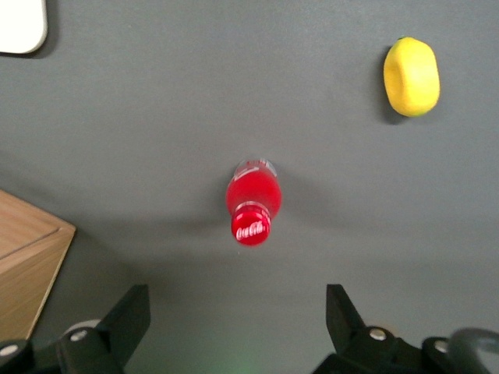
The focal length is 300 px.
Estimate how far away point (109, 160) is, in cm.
37.8
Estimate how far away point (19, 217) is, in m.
0.358
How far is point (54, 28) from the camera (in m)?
0.346
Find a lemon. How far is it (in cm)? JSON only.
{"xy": [409, 69], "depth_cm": 31.1}
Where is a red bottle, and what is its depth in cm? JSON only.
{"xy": [253, 196], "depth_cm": 23.4}
